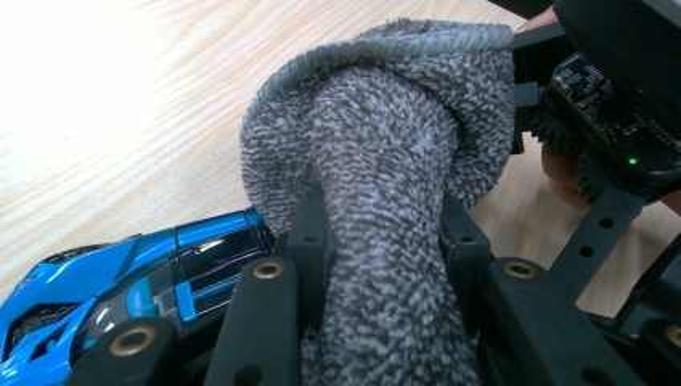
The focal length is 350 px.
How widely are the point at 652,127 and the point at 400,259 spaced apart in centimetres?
9.3

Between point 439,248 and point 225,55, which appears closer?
point 439,248

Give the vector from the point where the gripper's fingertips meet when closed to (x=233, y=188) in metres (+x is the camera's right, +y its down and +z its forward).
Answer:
(-0.059, -0.009, 0.049)

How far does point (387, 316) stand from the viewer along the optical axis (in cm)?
6.2

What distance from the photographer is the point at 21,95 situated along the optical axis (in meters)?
0.17

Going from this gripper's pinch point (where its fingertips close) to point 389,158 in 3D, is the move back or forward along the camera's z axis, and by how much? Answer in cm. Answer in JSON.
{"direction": "back", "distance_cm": 3.4}

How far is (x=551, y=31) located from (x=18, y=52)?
25.6 cm

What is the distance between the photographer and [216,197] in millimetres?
158

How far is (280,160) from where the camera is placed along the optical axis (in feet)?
0.33

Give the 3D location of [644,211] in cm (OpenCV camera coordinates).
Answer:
(18.2, 1.1, 20.6)

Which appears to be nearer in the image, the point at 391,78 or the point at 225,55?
the point at 391,78

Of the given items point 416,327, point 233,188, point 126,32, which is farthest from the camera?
point 126,32

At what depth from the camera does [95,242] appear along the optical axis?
5.40 inches

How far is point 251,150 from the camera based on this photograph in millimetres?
103

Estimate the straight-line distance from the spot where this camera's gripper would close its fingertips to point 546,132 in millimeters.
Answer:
74

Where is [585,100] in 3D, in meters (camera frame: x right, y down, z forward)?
(0.080, -0.030, 0.113)

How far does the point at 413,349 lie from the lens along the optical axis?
60mm

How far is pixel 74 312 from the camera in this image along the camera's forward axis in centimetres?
10.2

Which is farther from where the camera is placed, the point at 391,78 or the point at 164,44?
the point at 164,44

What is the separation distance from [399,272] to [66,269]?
103 mm

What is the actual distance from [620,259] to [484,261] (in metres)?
0.16

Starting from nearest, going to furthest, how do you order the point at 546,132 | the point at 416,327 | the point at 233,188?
the point at 416,327 → the point at 546,132 → the point at 233,188

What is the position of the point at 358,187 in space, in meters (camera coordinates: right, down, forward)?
(0.004, -0.001, 0.076)

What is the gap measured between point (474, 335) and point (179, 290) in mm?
86

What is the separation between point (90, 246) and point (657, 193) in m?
0.18

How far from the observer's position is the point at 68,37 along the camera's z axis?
0.20 meters

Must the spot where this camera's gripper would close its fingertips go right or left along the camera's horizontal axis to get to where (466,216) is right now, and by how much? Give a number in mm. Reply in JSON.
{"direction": "right", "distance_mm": 21}
